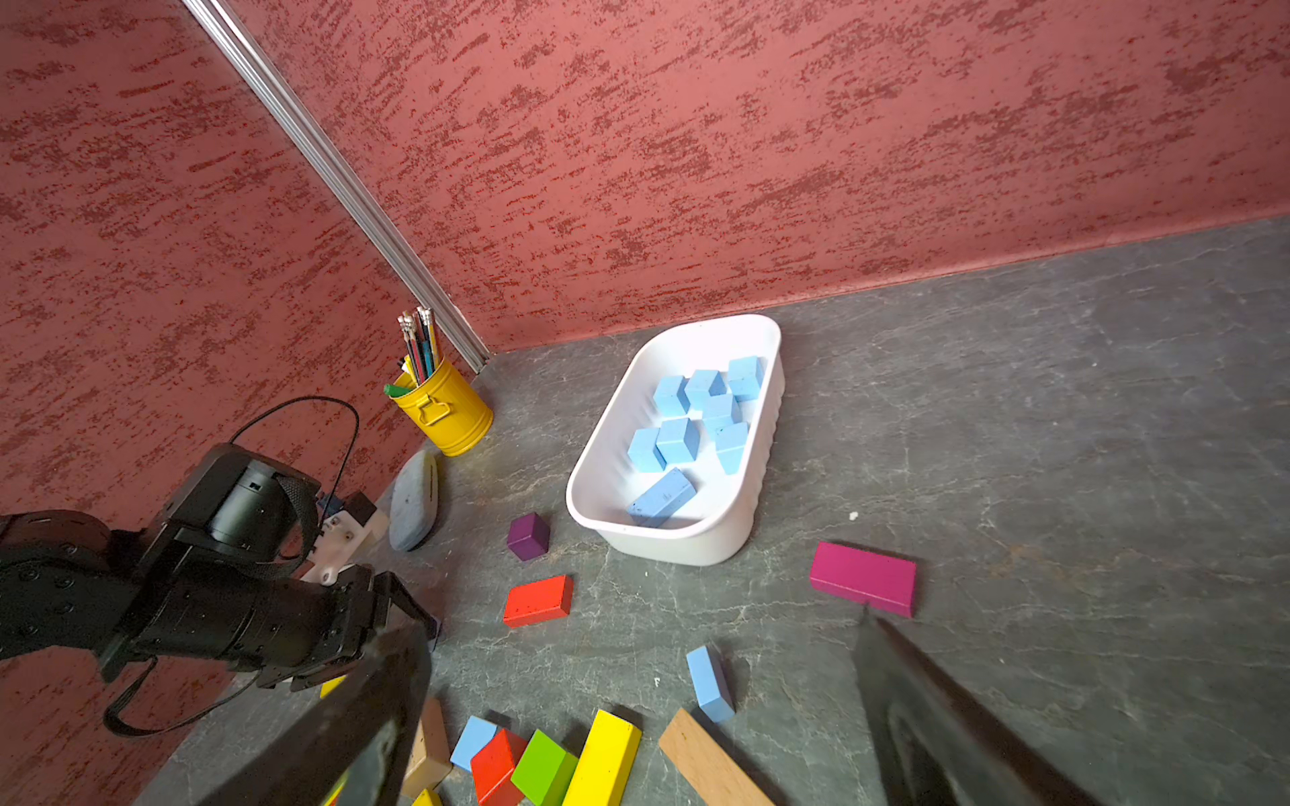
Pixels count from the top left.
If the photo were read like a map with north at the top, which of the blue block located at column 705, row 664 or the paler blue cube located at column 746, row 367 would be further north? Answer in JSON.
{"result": "the paler blue cube"}
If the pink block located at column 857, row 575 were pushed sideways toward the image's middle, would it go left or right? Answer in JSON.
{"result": "left"}
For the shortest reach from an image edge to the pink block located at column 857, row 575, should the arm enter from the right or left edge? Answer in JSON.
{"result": "right"}
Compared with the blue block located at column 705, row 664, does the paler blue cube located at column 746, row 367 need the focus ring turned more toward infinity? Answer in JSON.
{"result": "yes"}
